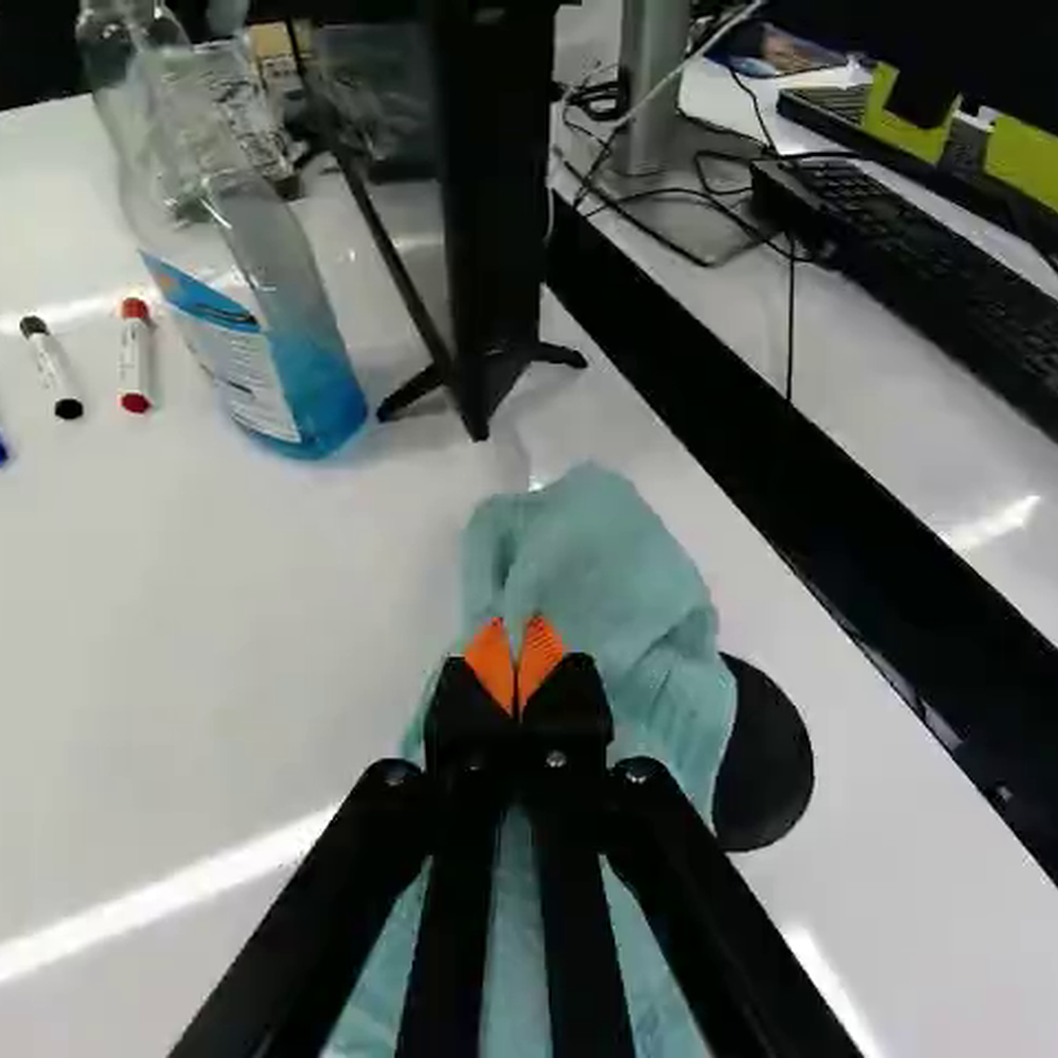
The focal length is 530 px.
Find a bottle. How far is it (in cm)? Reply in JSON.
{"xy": [186, 115], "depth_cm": 21.1}
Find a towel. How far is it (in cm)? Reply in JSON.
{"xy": [576, 552], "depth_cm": 20.8}
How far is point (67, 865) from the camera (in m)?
0.21
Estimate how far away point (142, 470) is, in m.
0.33
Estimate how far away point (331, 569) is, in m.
0.29
